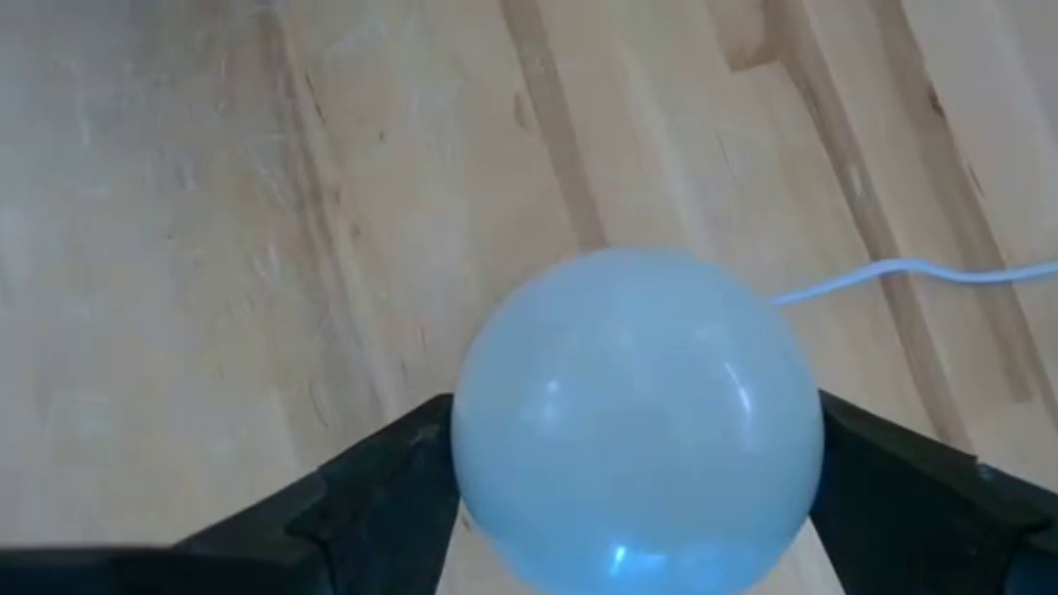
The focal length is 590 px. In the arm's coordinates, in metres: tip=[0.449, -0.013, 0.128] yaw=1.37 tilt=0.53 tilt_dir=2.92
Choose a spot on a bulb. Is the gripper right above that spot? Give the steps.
Bulb: at (639, 429)
Where the gripper would land: (628, 429)
Offset right in the picture ≈ -0.001 m
Offset up in the picture ≈ 0.000 m
Picture right, in the arm's axes = (cos(yaw), sin(yaw)) = (cos(1.37), sin(1.37)) = (0.199, 0.980)
Picture up, in the arm's axes = (-sin(yaw), cos(yaw)) = (-0.980, 0.199)
Move = offset right * picture right + offset up * picture up = -0.001 * (0.199, 0.980) + 0.000 * (-0.980, 0.199) = (0.000, -0.001) m
Goal = tip + move = (0.449, -0.013) + (0.000, -0.001) = (0.449, -0.014) m
Length of the move = sqrt(0.000^2 + (-0.001)^2) = 0.001 m
Lined up (within 0.02 m)? 0.001 < 0.02, so yes
